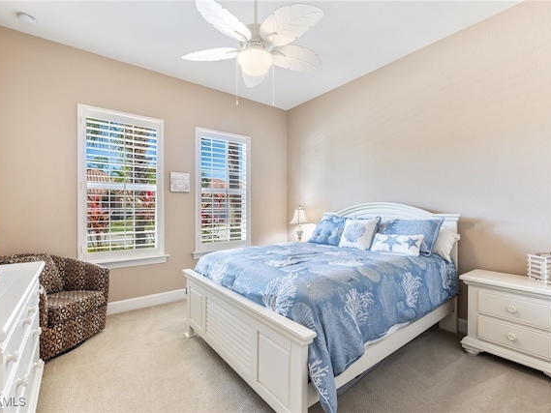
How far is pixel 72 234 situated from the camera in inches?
111

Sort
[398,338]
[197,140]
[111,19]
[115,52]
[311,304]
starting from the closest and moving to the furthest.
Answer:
[311,304] → [398,338] → [111,19] → [115,52] → [197,140]

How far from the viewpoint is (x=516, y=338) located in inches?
82.3

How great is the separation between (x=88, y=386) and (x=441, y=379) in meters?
2.47

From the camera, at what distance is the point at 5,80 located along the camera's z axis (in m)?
2.47

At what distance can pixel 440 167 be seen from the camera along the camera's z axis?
2.93m

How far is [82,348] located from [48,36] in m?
3.03

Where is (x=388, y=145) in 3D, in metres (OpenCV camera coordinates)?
(1.40, -0.76, 3.37)

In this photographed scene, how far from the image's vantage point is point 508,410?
166 centimetres

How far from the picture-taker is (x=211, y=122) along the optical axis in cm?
384

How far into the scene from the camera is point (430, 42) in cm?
292

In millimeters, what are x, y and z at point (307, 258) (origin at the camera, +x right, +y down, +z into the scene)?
(261, 433, 2223)

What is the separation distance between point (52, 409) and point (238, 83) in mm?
3703

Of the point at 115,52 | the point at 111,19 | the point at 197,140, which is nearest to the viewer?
the point at 111,19

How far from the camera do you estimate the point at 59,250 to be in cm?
274

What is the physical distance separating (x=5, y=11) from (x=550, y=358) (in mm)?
5134

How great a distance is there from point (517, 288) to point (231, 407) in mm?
2213

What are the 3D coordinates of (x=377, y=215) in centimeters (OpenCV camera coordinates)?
(127, 11, 339)

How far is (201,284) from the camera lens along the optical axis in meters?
2.25

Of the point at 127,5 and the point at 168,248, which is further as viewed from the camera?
the point at 168,248

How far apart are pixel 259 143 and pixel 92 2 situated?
8.59 ft

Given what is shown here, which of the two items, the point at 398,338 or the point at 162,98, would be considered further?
the point at 162,98

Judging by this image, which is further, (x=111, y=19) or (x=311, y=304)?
(x=111, y=19)
